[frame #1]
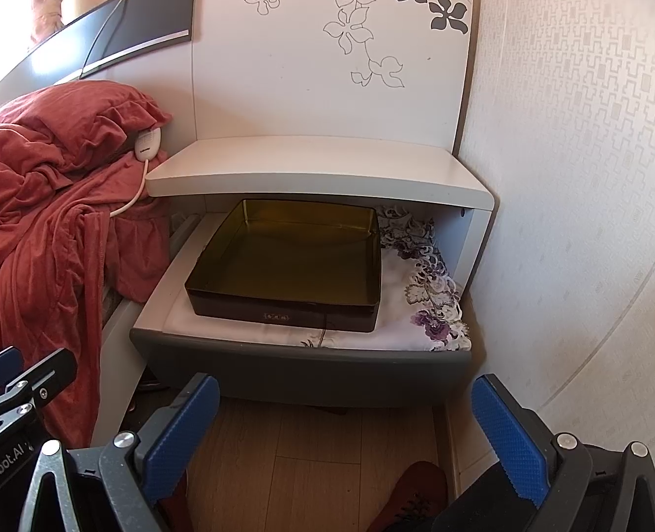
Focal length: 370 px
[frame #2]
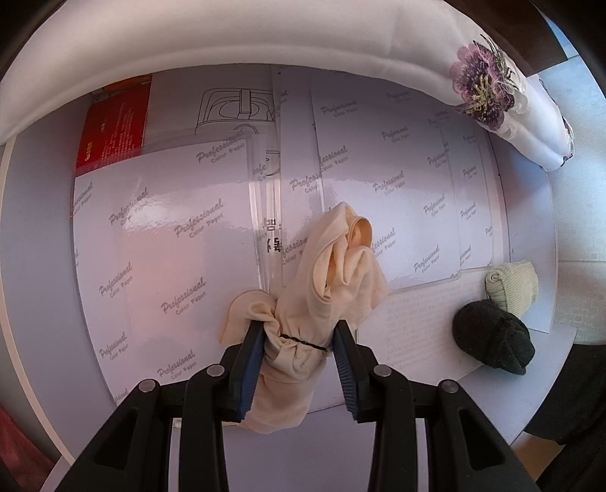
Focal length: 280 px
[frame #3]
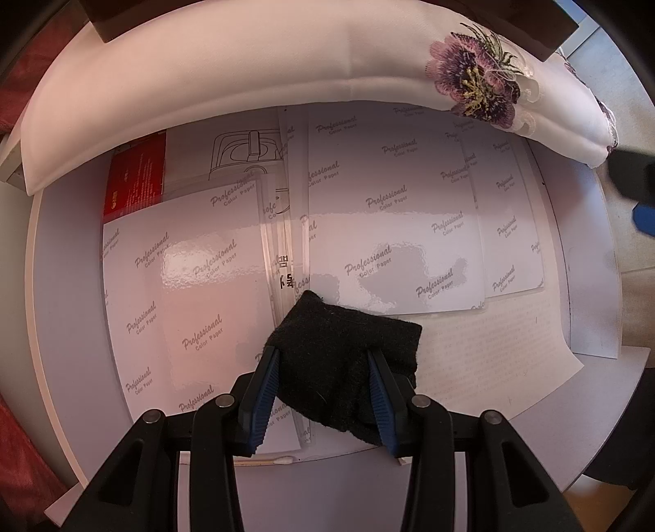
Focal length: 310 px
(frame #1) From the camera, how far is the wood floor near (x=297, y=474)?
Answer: 51.0 cm.
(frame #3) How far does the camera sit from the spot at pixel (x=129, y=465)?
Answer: 4.8 cm.
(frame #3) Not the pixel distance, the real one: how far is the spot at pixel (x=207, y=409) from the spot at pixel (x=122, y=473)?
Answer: 3.1 cm.
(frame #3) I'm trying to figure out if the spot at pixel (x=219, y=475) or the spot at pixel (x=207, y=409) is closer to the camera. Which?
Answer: The spot at pixel (x=219, y=475).
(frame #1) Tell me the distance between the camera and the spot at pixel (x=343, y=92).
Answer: 63.1 cm.
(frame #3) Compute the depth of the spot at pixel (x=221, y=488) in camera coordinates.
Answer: 4.3 cm.
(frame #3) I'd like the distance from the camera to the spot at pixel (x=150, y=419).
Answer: 6.1 cm.
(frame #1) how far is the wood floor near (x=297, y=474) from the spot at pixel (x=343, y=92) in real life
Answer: 69.1 cm.
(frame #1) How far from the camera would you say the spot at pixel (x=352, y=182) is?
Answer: 50.6 cm.
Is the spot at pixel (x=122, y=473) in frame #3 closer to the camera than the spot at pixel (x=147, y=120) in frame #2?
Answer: Yes.
